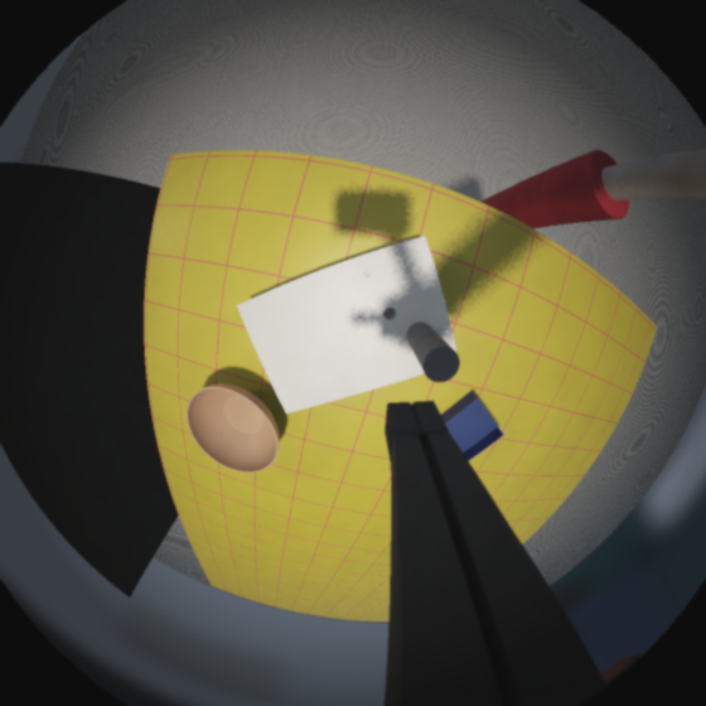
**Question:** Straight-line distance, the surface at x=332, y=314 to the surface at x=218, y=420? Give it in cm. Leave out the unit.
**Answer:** 19.7

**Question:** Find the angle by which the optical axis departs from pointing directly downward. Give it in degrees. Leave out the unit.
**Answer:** 19

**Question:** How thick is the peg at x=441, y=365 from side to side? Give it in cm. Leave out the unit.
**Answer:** 2.3

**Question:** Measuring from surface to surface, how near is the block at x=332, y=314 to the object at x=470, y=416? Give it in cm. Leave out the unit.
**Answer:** 5.4

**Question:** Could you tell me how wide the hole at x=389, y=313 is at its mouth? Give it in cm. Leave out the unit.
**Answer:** 1.1

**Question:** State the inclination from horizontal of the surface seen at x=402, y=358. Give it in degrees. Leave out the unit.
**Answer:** 0

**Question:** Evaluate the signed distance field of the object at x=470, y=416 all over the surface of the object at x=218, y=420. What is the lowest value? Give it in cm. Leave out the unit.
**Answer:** 16.1

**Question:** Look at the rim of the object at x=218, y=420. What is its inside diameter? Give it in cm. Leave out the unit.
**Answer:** 10.8

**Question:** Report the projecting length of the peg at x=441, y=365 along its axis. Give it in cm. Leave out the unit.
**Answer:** 6.8

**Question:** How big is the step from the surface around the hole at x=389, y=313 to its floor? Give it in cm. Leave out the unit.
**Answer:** 1.1

